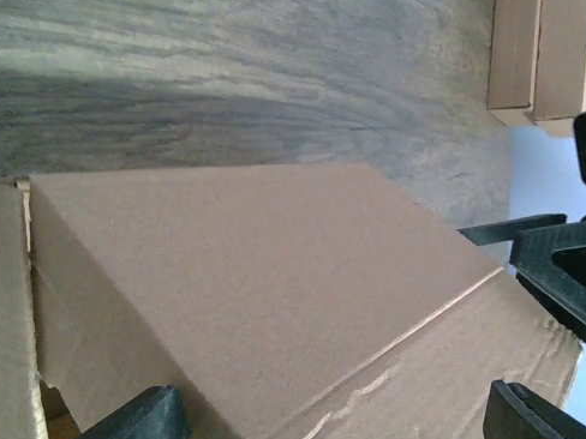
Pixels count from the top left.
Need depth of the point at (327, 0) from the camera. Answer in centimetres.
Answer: 30.9
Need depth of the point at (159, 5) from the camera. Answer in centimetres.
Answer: 21.6
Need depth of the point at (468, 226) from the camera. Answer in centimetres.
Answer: 53.9
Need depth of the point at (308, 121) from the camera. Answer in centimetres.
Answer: 29.9
